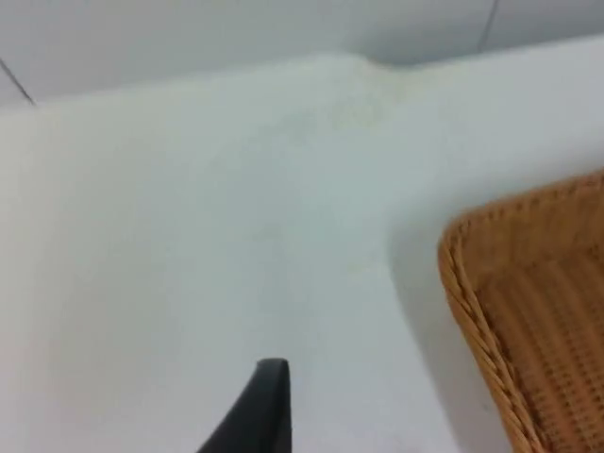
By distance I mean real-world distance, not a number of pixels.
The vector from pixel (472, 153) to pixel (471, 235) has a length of 0.106 m.
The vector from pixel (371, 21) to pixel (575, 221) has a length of 0.241 m.
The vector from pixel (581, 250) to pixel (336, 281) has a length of 0.180 m.
